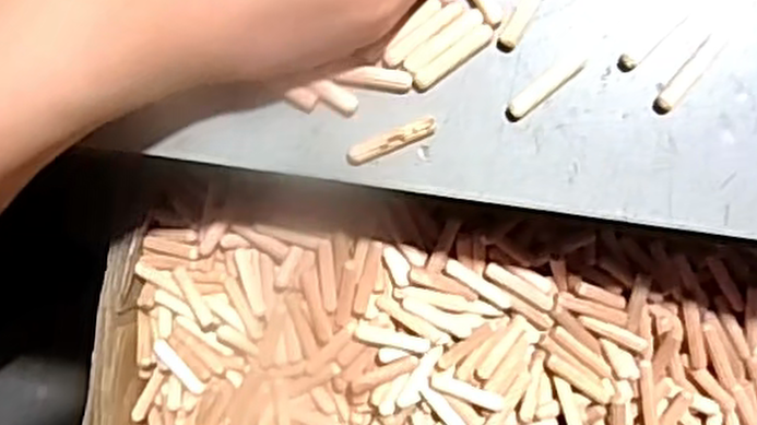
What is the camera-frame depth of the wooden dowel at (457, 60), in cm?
26.6
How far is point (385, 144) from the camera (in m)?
0.266
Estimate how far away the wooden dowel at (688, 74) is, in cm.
26.0
